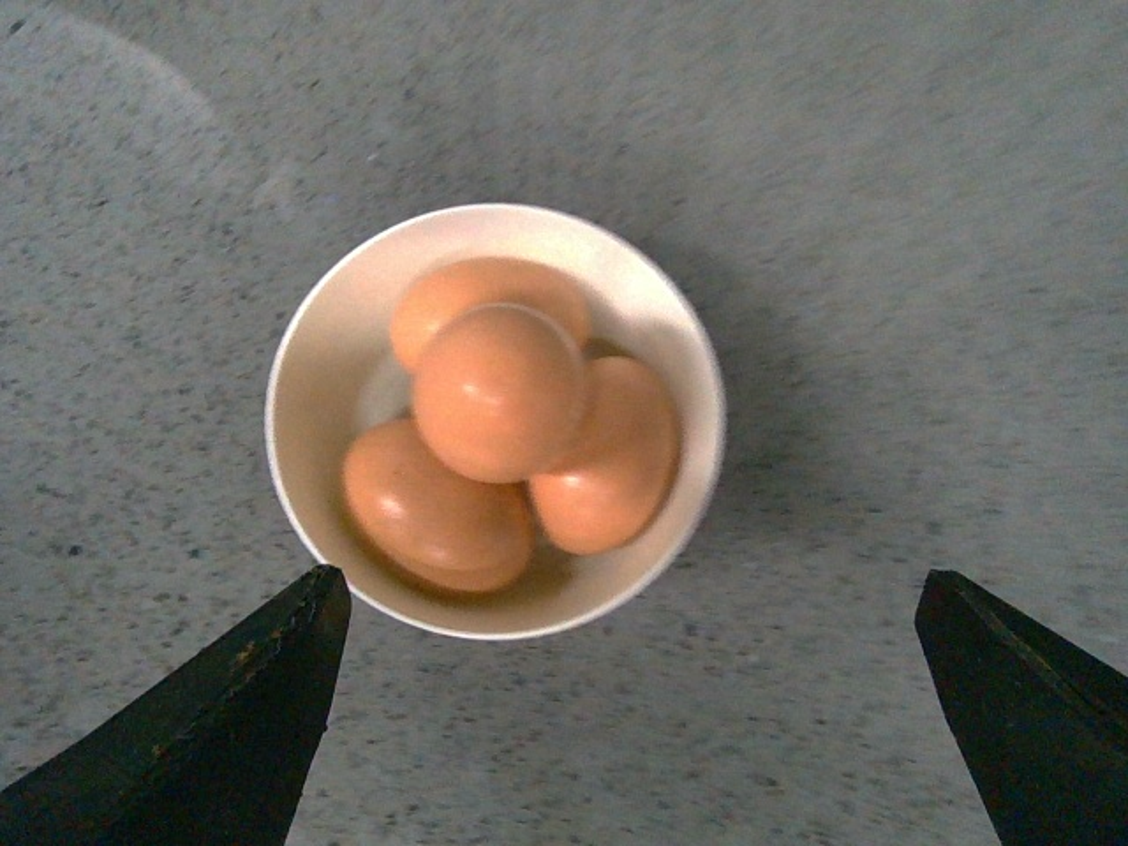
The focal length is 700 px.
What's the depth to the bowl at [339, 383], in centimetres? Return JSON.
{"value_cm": 20.4}
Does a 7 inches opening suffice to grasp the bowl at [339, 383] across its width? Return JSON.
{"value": true}
